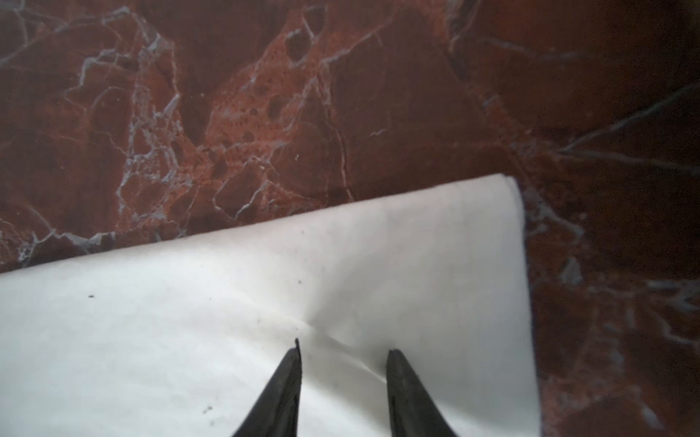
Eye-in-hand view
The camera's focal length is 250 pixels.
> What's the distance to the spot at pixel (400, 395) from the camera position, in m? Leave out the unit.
0.073
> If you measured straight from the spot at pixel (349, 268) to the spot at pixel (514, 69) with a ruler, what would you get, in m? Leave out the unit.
0.091
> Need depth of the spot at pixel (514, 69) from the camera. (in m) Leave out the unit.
0.087
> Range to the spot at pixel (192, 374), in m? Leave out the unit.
0.118
